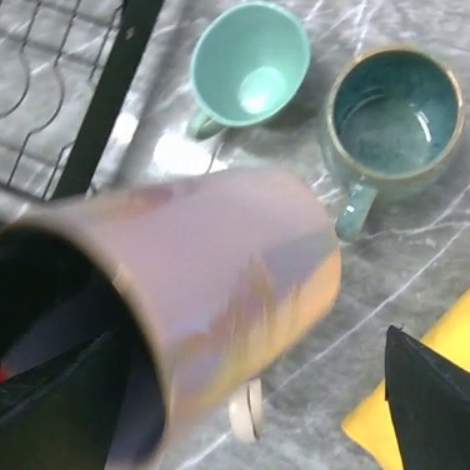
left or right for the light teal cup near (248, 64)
Pretty sure it's left.

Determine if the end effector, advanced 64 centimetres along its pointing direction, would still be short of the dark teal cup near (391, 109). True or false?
false

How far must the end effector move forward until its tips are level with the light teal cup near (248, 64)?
32.2 centimetres in the pointing direction.

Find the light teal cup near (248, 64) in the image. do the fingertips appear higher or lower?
The fingertips are lower in the image.

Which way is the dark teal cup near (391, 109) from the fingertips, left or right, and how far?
About 10.2 centimetres to the right, I think.

